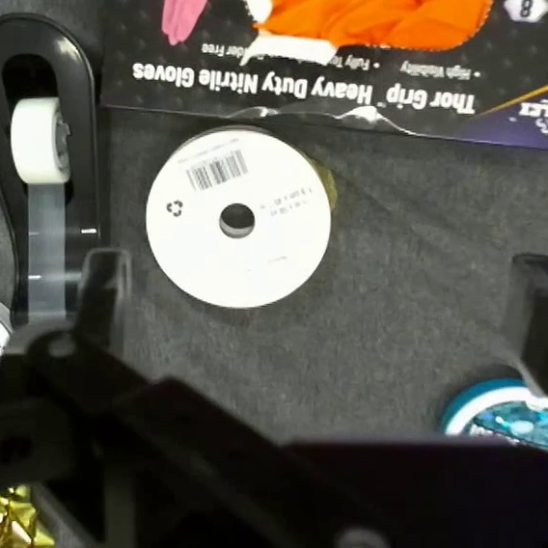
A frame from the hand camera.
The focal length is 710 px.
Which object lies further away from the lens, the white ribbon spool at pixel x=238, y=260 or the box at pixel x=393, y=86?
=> white ribbon spool
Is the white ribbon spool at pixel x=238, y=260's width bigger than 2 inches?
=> yes
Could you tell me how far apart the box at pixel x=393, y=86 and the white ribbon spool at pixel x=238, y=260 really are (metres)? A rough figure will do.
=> 0.13
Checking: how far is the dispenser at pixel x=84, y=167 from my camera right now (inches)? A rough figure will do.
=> 14
